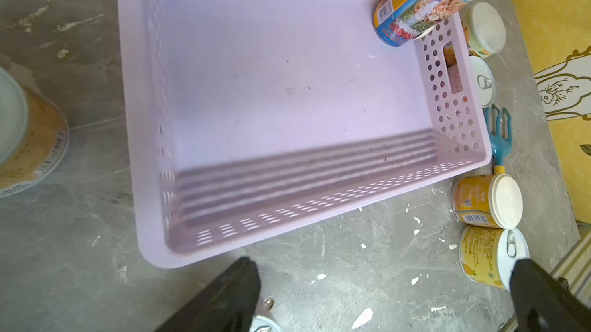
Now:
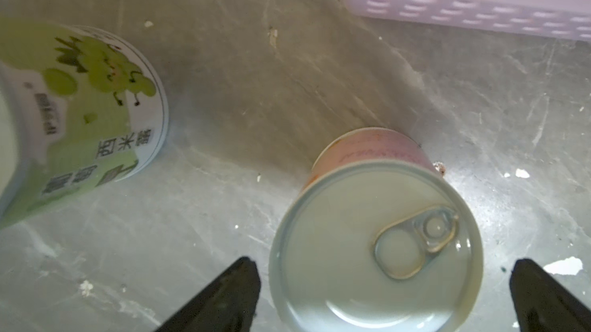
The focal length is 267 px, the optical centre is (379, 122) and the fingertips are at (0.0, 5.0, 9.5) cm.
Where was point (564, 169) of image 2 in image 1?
[343, 262]
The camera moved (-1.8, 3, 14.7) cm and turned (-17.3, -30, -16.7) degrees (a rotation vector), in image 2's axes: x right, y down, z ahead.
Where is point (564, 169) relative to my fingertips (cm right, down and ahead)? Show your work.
In image 1: (343, 262)
Lens distortion: small
With the camera's turn undone = (343, 262) rotated by (17.3, 30, 16.7) degrees = (458, 179)
Disparity in x = 458 − 564 = -106 px
Pixels from centre = 458 − 379 = 79 px
Depth = (focal length × move right − pixels from centre × move ahead) ÷ disparity = (267 × (-1.8) − 79 × 14.7) ÷ (-106) = (-480.6 − 1161.3) ÷ (-106) = -1641.9 ÷ (-106) = 15.5 cm
Right of the camera = (x − centre x) × depth ÷ focal length = (564 − 379) × 15.5 ÷ 267 = 10.7 cm
Down from the camera = (y − centre y) × depth ÷ focal length = (169 − 122) × 15.5 ÷ 267 = 2.7 cm
Offset = (right, down, depth) − fingertips = (10.7, 2.7, 15.5) − (0.0, 5.0, 9.5) = (10.7, -2.3, 6.0) cm
Would closing now pinch that exact spot? no
